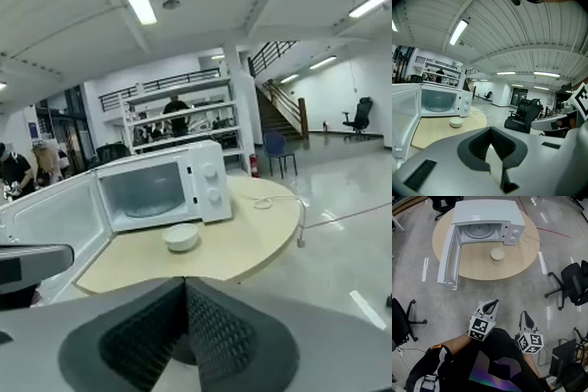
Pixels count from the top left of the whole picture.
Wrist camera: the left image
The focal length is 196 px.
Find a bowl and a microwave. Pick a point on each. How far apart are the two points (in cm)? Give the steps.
Bowl: pixel (182, 238), depth ≈ 51.4 cm
Microwave: pixel (165, 187), depth ≈ 75.6 cm
Gap in the image plane ≈ 14.6 cm
Depth gap = 75.6 − 51.4 = 24.2 cm
Total distance = √(gap in the image plane² + depth gap²) = √(14.6² + 24.2²) = 28.3 cm
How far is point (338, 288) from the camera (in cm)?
99.0
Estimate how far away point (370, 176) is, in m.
2.418
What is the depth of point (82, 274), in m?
0.491
